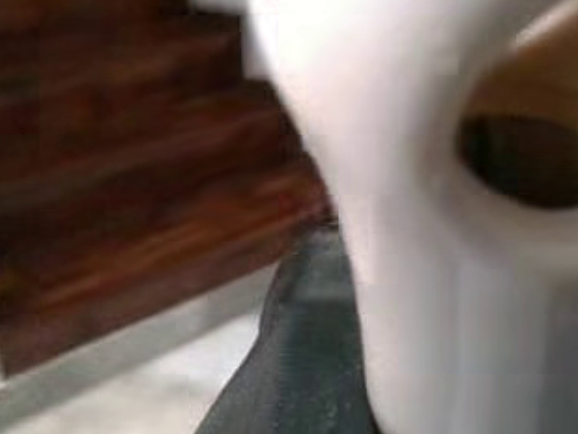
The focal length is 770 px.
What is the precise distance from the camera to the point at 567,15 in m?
0.051

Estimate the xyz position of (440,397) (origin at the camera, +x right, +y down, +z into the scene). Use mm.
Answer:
(12, 14, 57)

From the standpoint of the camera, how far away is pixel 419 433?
0.196ft

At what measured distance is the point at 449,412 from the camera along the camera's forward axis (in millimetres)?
57

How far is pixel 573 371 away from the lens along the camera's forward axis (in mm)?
54

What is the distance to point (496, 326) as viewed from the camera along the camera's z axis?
5.2 cm

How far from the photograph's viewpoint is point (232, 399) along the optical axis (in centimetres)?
8.6

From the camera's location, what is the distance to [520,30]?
4.9 centimetres

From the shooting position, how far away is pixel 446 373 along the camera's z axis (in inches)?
2.17

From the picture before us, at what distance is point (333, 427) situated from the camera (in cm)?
6.3
